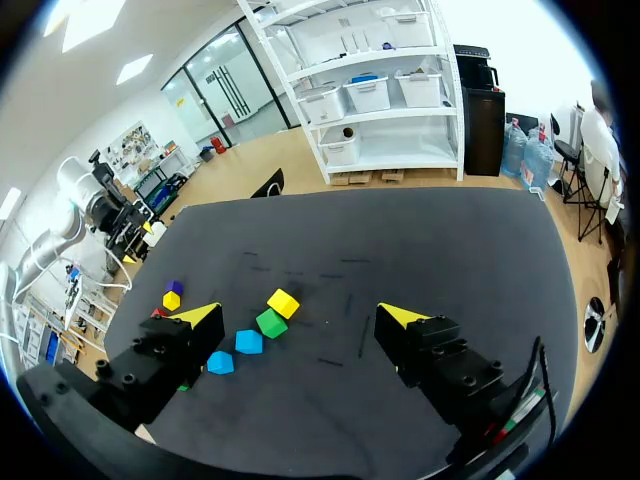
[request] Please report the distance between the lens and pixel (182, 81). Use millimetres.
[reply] 3224 mm.
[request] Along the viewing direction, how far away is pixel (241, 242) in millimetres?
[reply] 470 mm.
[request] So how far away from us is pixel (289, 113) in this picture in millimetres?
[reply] 3383 mm.
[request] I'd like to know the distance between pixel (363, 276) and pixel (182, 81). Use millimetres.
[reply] 5385 mm.
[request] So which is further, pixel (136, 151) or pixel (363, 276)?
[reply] Pixel (136, 151).
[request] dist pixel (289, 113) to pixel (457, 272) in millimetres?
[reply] 3881 mm.
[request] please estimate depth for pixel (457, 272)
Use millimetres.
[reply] 240 mm.
